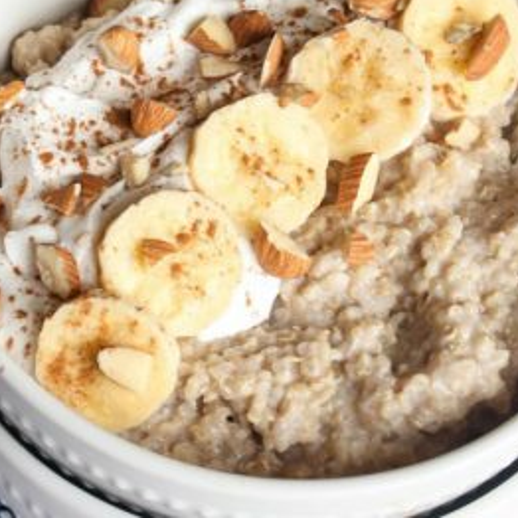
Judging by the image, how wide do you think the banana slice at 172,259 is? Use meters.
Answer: roughly 0.028 m
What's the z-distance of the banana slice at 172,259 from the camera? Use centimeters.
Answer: roughly 43.7 cm
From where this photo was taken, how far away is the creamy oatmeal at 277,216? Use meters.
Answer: roughly 0.447 m
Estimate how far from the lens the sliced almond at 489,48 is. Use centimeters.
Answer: roughly 46.3 cm
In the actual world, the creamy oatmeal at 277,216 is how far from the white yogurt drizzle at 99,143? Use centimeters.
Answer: roughly 4.3 cm
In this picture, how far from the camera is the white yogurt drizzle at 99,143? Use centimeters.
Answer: roughly 46.2 cm
